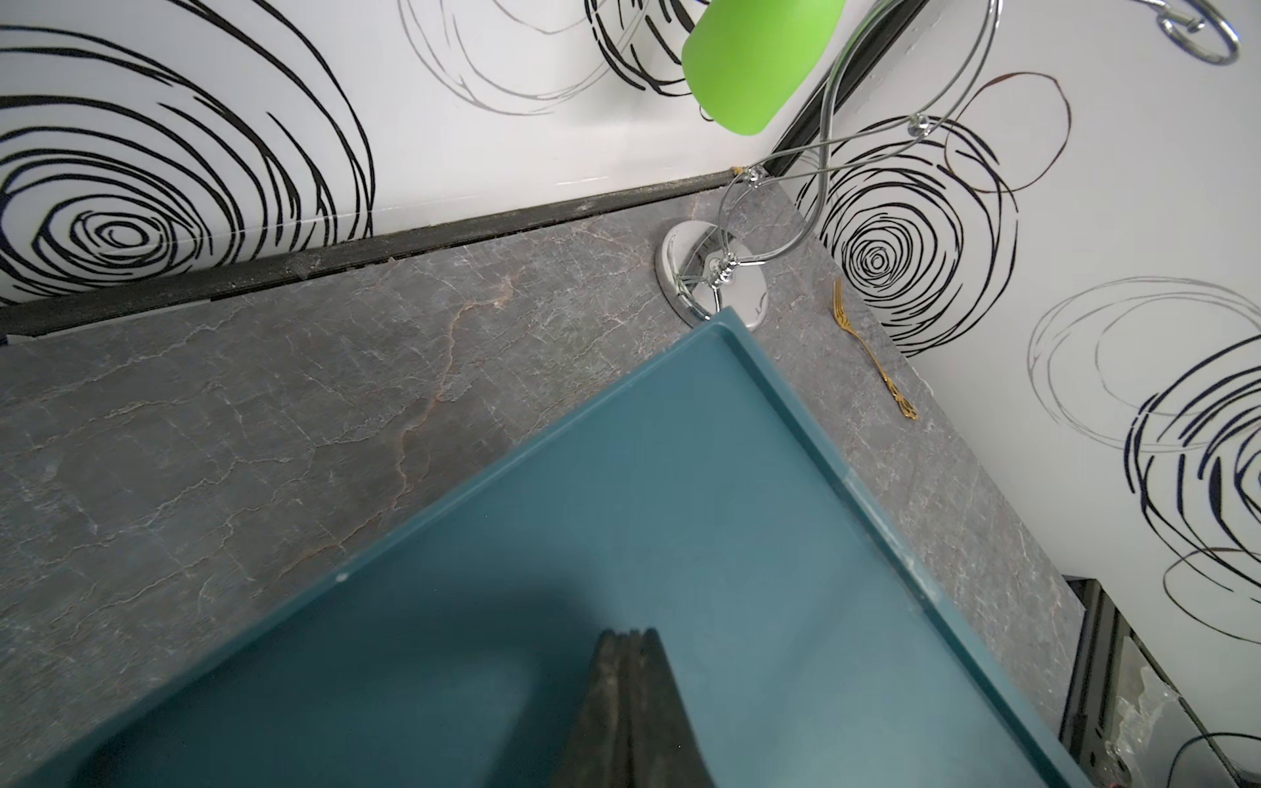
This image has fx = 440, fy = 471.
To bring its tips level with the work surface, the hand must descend 22.6 cm.
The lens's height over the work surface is 32.4 cm.
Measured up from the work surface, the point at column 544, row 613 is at 21.9 cm.
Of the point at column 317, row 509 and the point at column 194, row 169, the point at column 194, row 169 is higher.
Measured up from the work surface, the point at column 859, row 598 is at 22.4 cm.
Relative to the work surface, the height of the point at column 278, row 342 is 0.0 cm.
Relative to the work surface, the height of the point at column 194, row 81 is 9.9 cm.
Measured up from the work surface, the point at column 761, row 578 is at 22.3 cm.
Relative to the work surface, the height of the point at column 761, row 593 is 22.3 cm.
